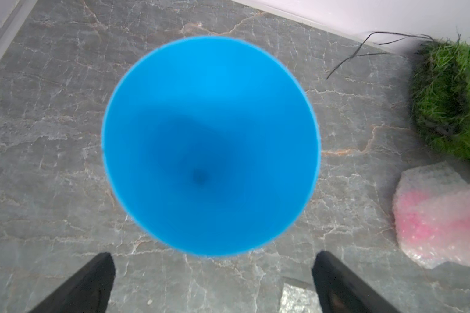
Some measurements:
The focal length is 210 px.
Compared with the fingertips, the bubble wrap at column 445, row 211 sits off to the side by 23 centimeters right.
The remaining forward travel before the fingers are even with the bubble wrap at column 445, row 211 is 9 centimeters.
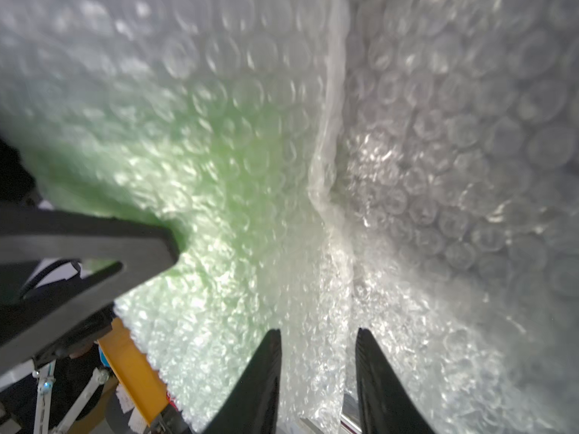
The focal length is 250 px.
Compared with the fingertips, the bubble wrap at column 397, row 156 sits off to the side by 3 centimeters right.
